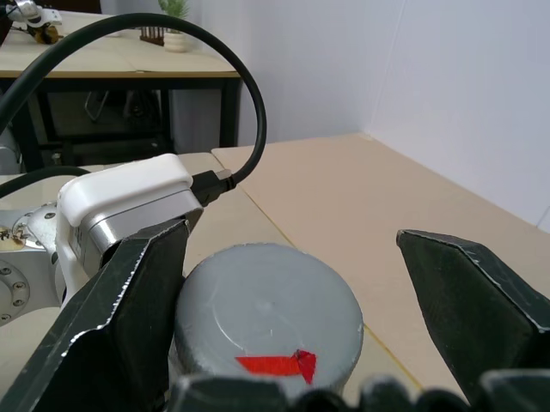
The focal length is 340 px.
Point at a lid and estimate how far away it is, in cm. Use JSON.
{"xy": [270, 300], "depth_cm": 8.1}
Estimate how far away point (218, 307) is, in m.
0.08
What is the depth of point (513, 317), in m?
0.06
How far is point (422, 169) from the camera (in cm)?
73.6
